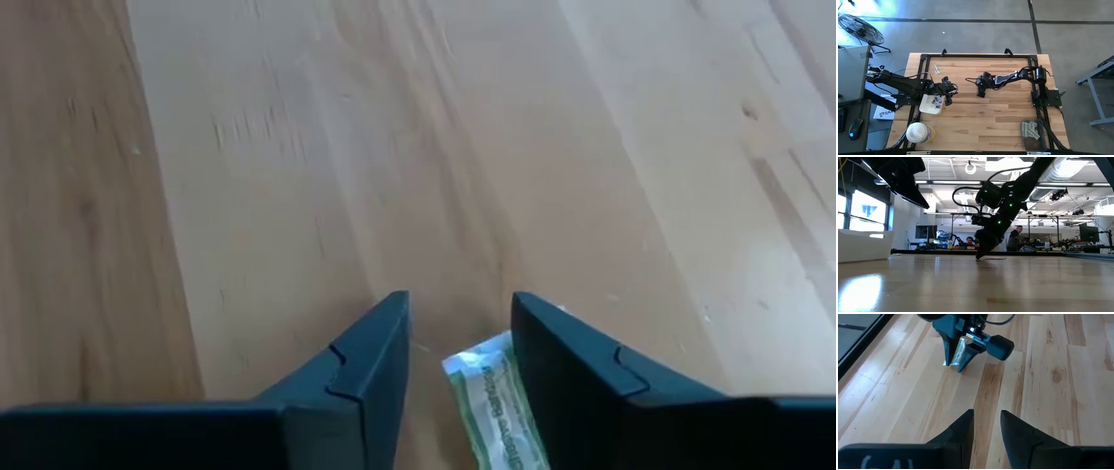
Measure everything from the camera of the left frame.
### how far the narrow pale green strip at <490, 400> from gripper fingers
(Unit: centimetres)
2.3

